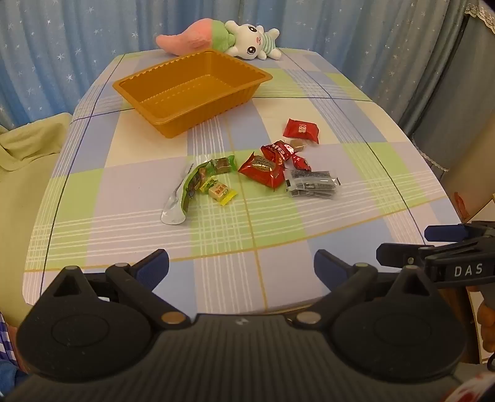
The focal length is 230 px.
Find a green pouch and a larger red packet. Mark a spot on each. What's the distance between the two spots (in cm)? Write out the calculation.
Green pouch: at (192, 186), depth ≈ 30.2 cm
Larger red packet: at (301, 130), depth ≈ 40.5 cm
Difference in the image plane ≈ 20.5 cm
Depth difference = 40.5 - 30.2 = 10.3 cm
Distance = √(difference in the image plane² + depth difference²) = √(20.5² + 10.3²) = 22.9 cm
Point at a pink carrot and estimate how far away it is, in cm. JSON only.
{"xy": [190, 38], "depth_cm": 52.0}
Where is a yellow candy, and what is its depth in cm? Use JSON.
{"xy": [221, 192], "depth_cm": 31.8}
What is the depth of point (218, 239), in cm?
28.8
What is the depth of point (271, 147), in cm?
38.7
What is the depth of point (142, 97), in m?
0.45
